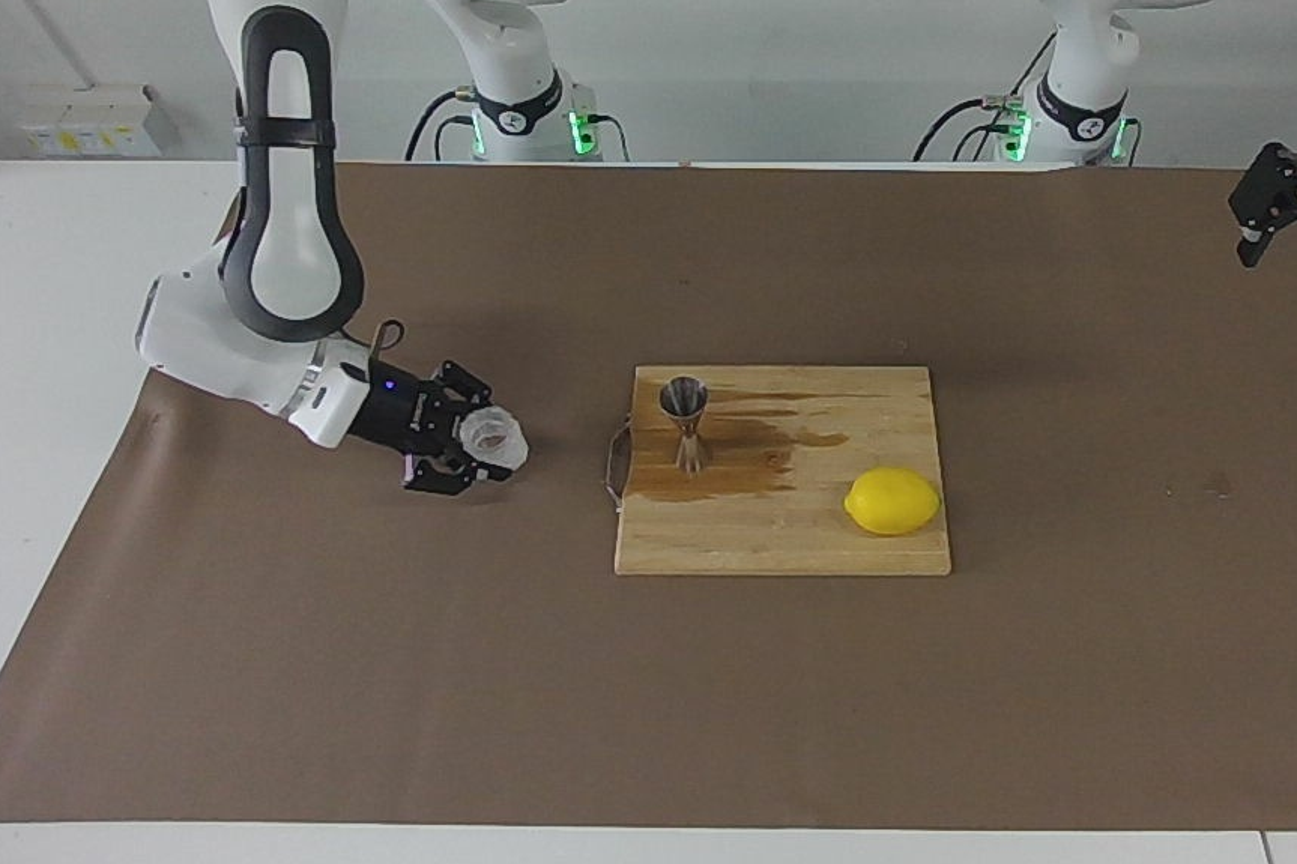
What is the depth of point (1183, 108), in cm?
198.9
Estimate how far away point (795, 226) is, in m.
1.188
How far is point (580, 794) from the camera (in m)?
0.792
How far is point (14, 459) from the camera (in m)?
0.973
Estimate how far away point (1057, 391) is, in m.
1.043
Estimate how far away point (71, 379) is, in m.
1.033
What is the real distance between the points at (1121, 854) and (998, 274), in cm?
63.2
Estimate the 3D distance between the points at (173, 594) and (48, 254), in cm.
53.6
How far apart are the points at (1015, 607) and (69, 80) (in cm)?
205.5
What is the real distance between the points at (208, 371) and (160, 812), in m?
0.375
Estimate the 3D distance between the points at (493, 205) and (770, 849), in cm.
82.7
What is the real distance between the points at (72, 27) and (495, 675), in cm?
168.7
